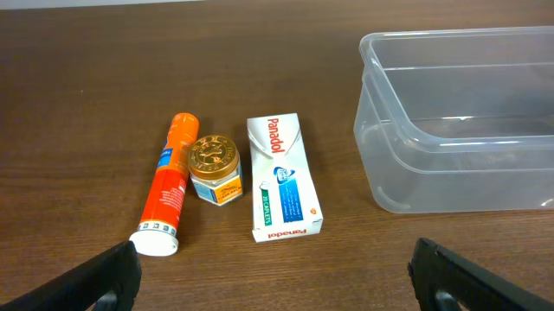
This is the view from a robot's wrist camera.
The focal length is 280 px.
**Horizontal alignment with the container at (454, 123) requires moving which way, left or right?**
right

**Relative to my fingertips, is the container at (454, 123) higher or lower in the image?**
higher

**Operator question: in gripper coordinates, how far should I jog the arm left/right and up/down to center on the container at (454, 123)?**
right by 19.6 centimeters / down by 3.2 centimeters

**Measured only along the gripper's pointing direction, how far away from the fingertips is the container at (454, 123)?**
22.4 centimeters

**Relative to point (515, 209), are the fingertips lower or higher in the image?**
lower

